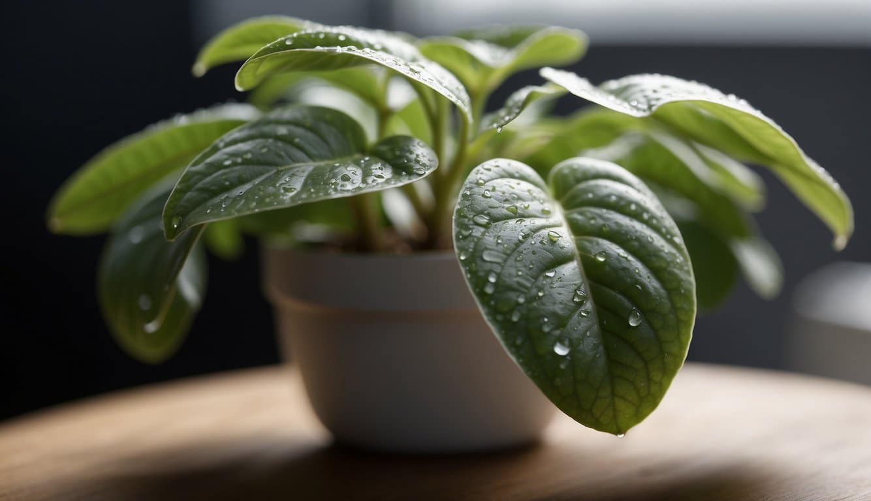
Measured along its longest side, the larger of the white ceramic pot at <399, 352> and the potted plant at <432, 187> is the potted plant.
